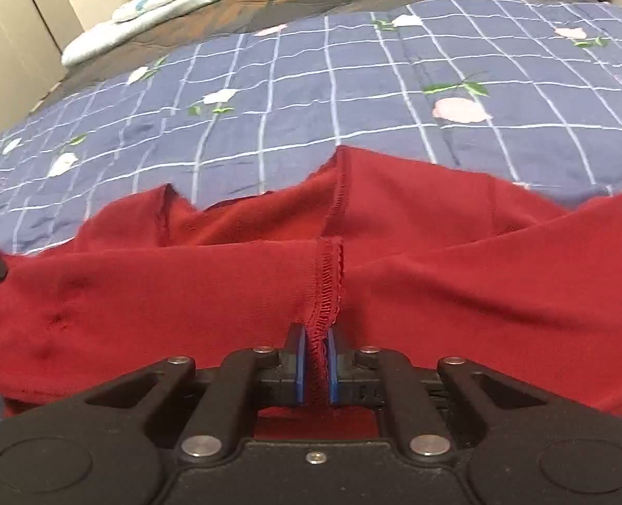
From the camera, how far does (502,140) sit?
0.929ft

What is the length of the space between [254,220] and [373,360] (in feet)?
0.659

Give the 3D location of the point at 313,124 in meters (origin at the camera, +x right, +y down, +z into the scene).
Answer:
(0.002, -0.119, 0.349)

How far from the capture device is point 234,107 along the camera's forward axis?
1.342ft

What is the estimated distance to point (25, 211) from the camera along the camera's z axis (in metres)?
0.422

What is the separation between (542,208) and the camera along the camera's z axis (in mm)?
235

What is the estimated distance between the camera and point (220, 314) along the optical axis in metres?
0.169

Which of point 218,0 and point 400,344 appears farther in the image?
point 218,0

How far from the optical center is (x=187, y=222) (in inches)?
12.20

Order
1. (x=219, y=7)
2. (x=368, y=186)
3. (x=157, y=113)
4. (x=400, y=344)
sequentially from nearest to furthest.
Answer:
(x=400, y=344) → (x=368, y=186) → (x=157, y=113) → (x=219, y=7)

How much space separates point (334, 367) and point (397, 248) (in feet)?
0.504

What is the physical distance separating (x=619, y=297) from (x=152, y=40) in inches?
43.94

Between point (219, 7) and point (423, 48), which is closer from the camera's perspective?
point (423, 48)

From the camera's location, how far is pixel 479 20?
1.400ft

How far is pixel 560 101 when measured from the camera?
0.294 meters

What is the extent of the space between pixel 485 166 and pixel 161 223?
271mm

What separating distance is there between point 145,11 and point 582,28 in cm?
117.9

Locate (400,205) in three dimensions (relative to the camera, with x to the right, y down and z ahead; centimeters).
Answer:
(6.1, -3.2, 25.8)

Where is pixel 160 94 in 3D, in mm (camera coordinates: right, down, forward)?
(-215, -222, 489)

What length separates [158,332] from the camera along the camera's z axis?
17.6 cm

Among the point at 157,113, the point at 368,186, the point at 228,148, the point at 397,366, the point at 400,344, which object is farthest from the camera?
the point at 157,113

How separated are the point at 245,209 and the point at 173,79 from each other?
34.6cm

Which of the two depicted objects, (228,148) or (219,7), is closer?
(228,148)
